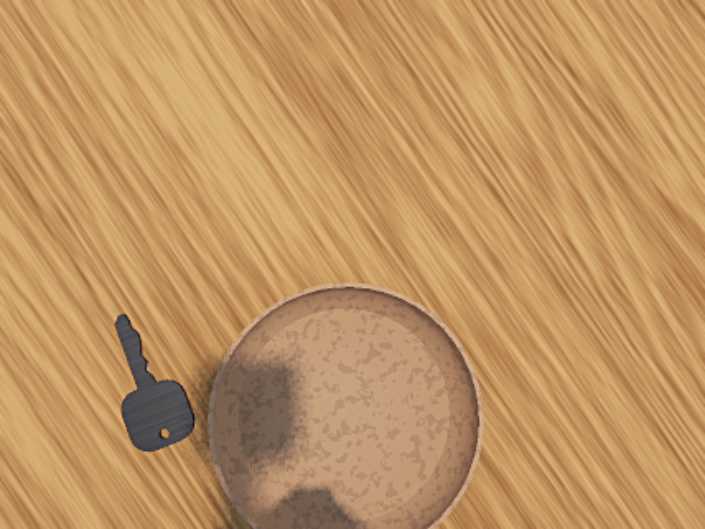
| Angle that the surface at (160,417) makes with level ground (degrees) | 0 |
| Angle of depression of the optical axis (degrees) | 80 |
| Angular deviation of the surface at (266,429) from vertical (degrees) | 90 |
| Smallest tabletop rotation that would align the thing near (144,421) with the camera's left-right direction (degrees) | 69 |
